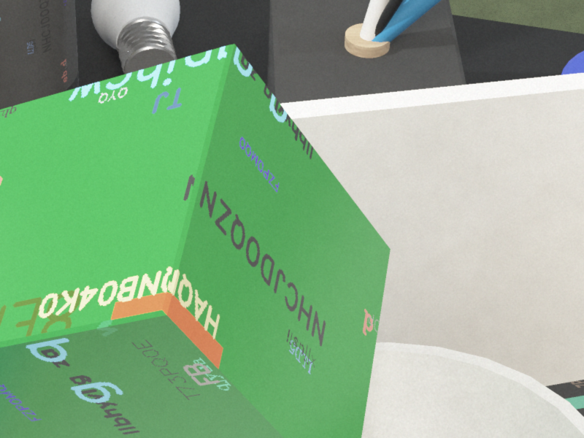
Does the gap between the lens and the spot at pixel column 270, row 360 exceed 20 cm?
(A) Yes (B) No
=> A
How far does the camera sit from the bulb @ column 138, row 30?
(A) 50.5 cm (B) 75.6 cm
=> B
Nearer to camera: the spot at pixel column 116, row 68, or the spot at pixel column 322, row 357?
(A) the spot at pixel column 116, row 68 (B) the spot at pixel column 322, row 357
=> B
Checking: how far is the spot at pixel column 340, row 10 from my camera right now?
(A) 138.2 cm (B) 69.6 cm (C) 274.3 cm
=> B
camera to the spot at pixel column 3, row 68 distance pls
(A) 32.7 cm (B) 67.7 cm
=> B
